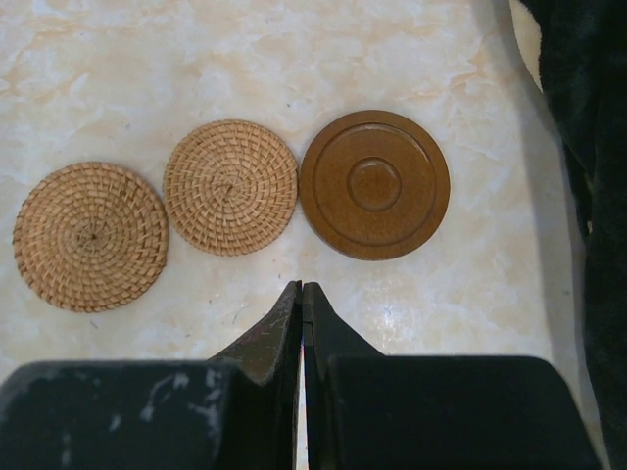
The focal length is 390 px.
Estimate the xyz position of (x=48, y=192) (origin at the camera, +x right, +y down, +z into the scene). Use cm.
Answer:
(-18.9, -3.3, 27.0)

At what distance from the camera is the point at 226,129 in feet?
0.912

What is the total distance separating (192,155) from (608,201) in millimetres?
277

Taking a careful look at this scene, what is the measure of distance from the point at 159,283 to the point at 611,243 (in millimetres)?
303

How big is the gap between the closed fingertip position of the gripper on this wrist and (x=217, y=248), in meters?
0.141

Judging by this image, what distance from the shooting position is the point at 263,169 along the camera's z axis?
0.277 m

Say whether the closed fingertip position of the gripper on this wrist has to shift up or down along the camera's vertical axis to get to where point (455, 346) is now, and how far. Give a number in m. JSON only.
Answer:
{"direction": "down", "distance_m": 0.060}

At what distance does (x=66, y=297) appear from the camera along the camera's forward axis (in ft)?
0.875

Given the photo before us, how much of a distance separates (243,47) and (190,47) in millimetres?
39

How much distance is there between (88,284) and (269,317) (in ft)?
0.724

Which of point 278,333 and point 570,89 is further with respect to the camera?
point 570,89

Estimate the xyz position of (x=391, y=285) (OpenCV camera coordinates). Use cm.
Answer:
(5.7, 3.5, 28.3)

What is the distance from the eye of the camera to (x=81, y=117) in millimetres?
278

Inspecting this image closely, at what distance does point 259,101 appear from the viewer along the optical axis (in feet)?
0.938

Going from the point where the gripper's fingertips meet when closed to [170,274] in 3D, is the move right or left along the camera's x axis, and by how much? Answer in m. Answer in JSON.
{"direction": "left", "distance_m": 0.099}

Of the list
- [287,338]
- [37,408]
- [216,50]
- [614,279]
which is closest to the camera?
[37,408]

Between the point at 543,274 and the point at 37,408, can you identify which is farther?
the point at 543,274

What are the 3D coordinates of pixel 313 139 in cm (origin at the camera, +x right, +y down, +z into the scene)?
(0.0, -7.1, 27.6)

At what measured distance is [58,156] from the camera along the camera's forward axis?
276mm

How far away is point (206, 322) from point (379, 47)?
0.801 feet

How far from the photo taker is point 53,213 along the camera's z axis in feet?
0.883

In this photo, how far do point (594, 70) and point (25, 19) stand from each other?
396 mm

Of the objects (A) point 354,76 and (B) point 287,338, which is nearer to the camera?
(B) point 287,338

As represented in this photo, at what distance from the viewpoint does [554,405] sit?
0.032 meters

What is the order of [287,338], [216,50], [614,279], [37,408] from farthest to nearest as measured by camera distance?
[216,50], [614,279], [287,338], [37,408]

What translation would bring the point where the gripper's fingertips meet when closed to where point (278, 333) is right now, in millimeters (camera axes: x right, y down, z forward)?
(-5, 3, -58)

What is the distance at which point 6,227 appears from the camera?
0.271 metres
